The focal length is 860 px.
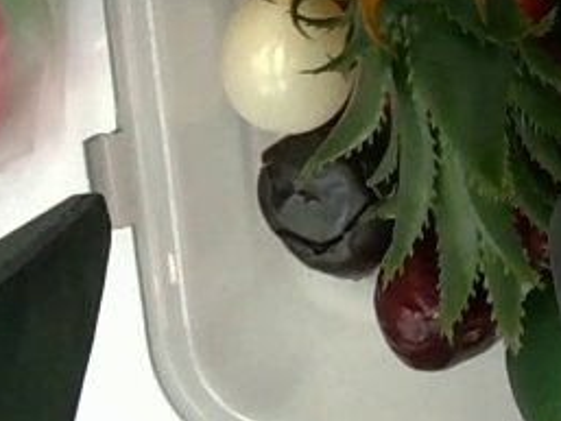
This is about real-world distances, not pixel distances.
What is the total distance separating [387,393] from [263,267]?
0.07 metres

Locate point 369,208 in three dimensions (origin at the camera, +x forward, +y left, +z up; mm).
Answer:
(305, -32, 1)

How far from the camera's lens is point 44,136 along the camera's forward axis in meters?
0.42

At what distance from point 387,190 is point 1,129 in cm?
20.6

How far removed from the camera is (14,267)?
11.1 cm

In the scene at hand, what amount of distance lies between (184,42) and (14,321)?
188 millimetres

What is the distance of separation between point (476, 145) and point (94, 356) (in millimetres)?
308

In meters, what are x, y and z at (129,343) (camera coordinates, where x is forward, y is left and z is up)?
(0.447, 0.075, -0.066)

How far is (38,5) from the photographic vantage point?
388mm

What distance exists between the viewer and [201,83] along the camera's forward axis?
296 millimetres

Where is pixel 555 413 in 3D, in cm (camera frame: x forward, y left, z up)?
(25.1, -8.0, -5.8)

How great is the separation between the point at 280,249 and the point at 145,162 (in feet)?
0.27

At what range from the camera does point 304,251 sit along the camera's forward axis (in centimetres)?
31.6

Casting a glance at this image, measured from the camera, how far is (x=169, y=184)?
0.29m

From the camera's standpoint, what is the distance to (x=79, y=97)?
0.40m

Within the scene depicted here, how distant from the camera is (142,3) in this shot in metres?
0.27

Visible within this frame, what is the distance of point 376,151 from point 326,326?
0.08m

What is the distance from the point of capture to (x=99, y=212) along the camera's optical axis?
14.8 cm
